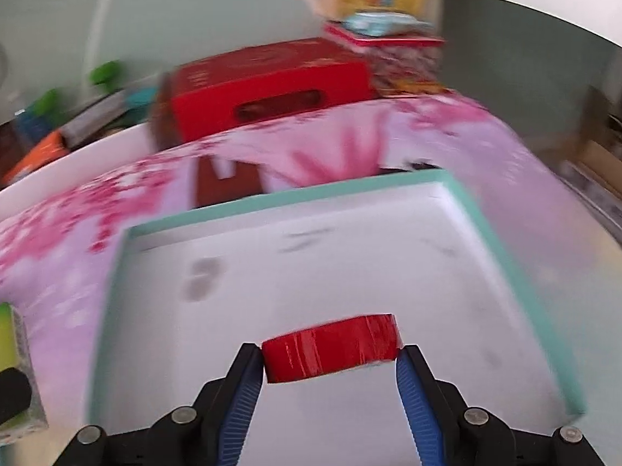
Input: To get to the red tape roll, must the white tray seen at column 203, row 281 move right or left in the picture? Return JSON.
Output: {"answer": "right"}
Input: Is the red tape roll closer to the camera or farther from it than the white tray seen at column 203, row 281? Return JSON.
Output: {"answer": "closer"}
